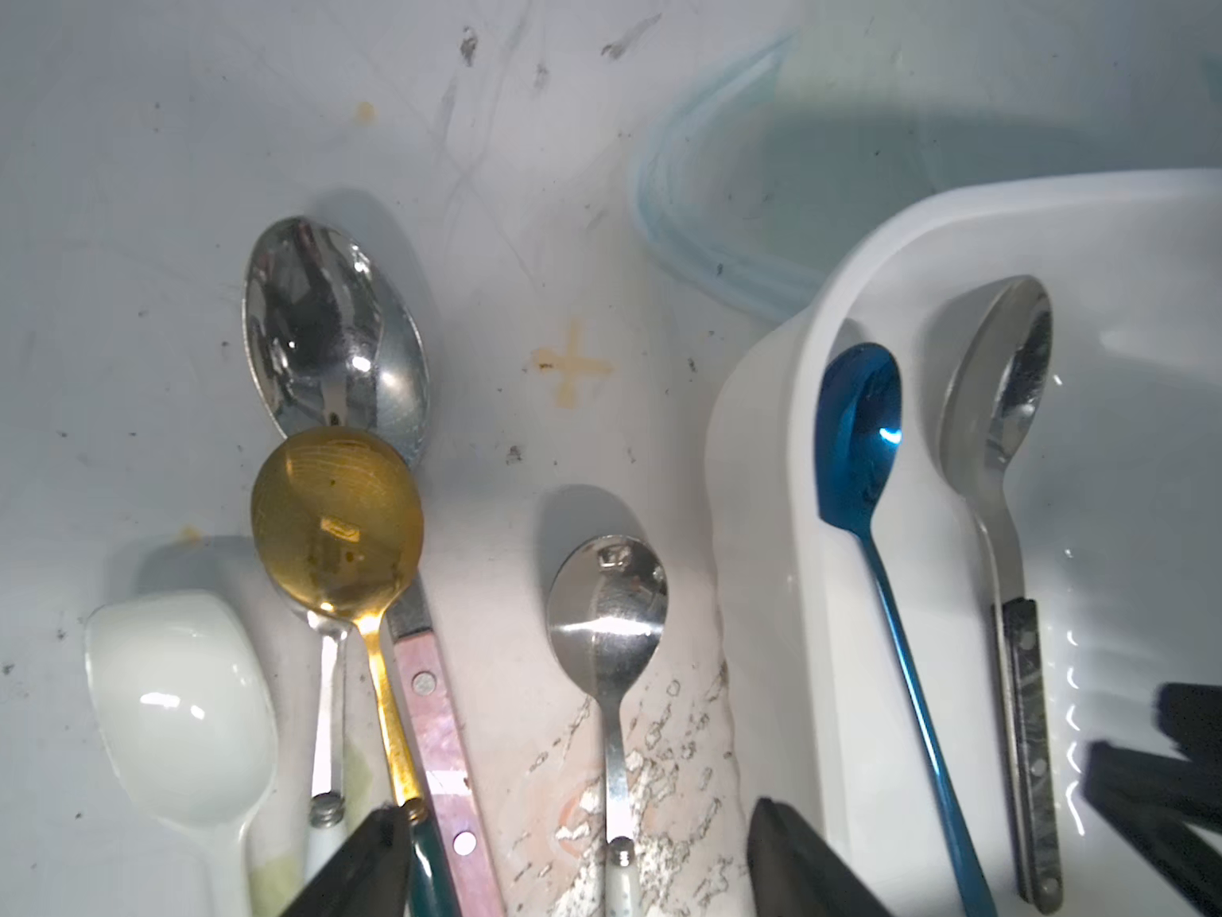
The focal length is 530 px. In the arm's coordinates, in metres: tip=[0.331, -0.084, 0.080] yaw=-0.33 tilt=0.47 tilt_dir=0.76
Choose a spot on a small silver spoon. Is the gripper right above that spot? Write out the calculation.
Small silver spoon: pixel (609, 598)
Spot straight below the gripper: (531, 664)
Offset right in the picture ≈ 0.018 m
Offset up in the picture ≈ 0.023 m
Picture right, in the arm's axes = (cos(yaw), sin(yaw)) = (cos(-0.33), sin(-0.33)) = (0.946, -0.324)
Picture up, in the arm's axes = (-sin(yaw), cos(yaw)) = (0.324, 0.946)
Move = offset right × picture right + offset up × picture up = 0.018 × (0.946, -0.324) + 0.023 × (0.324, 0.946) = (0.024, 0.016) m
Target = tip + move = (0.331, -0.084) + (0.024, 0.016) = (0.355, -0.068) m
Distance to move = √(0.024² + 0.016²) = 0.029 m
Lined up (within 0.02 m)? 0.029 ≥ 0.02, so no
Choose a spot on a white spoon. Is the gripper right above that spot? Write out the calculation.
White spoon: pixel (175, 674)
Spot straight below the gripper: (531, 664)
Offset right in the picture ≈ -0.089 m
Offset up in the picture ≈ 0.010 m
Picture right, in the arm's axes = (cos(yaw), sin(yaw)) = (cos(-0.33), sin(-0.33)) = (0.946, -0.324)
Picture up, in the arm's axes = (-sin(yaw), cos(yaw)) = (0.324, 0.946)
Move = offset right × picture right + offset up × picture up = -0.089 × (0.946, -0.324) + 0.010 × (0.324, 0.946) = (-0.081, 0.038) m
Target = tip + move = (0.331, -0.084) + (-0.081, 0.038) = (0.250, -0.046) m
Distance to move = √((-0.081)² + 0.038²) = 0.089 m
Lined up (within 0.02 m)? 0.089 ≥ 0.02, so no
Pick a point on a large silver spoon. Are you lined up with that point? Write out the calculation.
Large silver spoon: pixel (1002, 375)
Spot straight below the gripper: (531, 664)
Offset right in the picture ≈ 0.133 m
Offset up in the picture ≈ 0.080 m
Picture right, in the arm's axes = (cos(yaw), sin(yaw)) = (cos(-0.33), sin(-0.33)) = (0.946, -0.324)
Picture up, in the arm's axes = (-sin(yaw), cos(yaw)) = (0.324, 0.946)
Move = offset right × picture right + offset up × picture up = 0.133 × (0.946, -0.324) + 0.080 × (0.324, 0.946) = (0.152, 0.033) m
Target = tip + move = (0.331, -0.084) + (0.152, 0.033) = (0.483, -0.051) m
Distance to move = √(0.152² + 0.033²) = 0.156 m
Lined up (within 0.02 m)? 0.156 ≥ 0.02, so no
